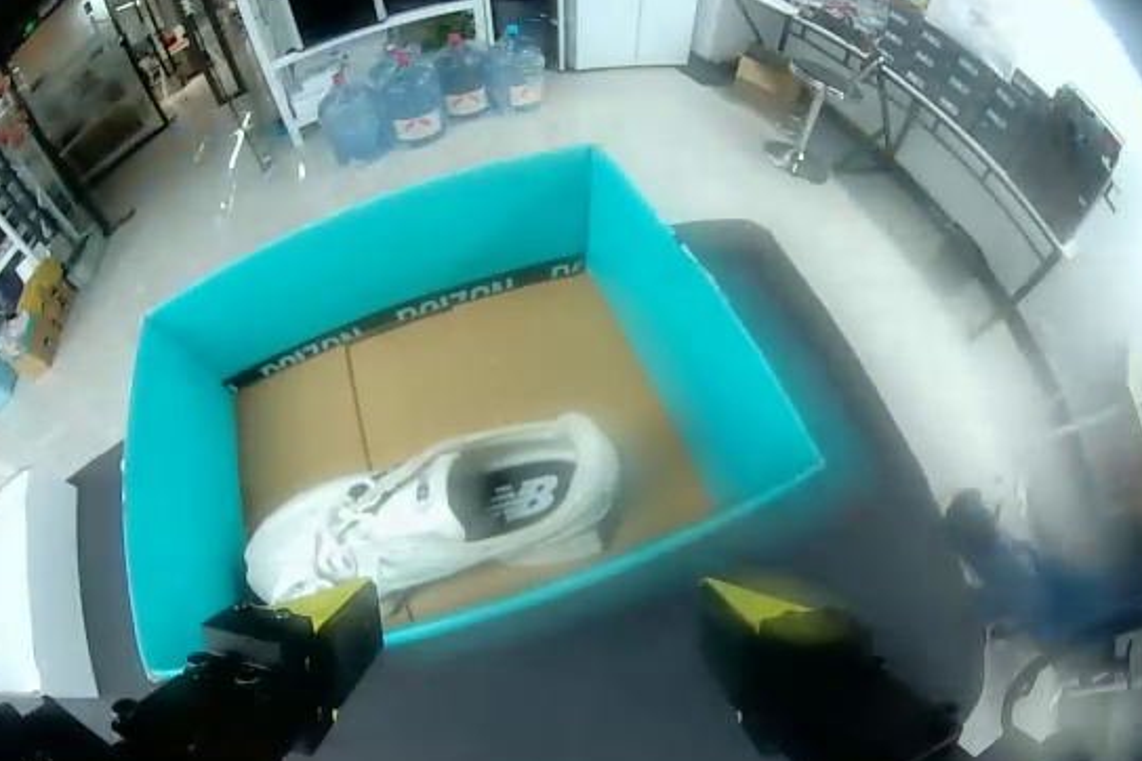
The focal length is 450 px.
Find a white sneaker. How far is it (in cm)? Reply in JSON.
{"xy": [518, 495], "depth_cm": 29.4}
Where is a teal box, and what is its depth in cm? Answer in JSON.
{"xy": [461, 230], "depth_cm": 33.4}
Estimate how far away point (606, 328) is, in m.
0.40
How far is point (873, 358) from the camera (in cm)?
130.0
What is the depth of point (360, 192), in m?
1.65
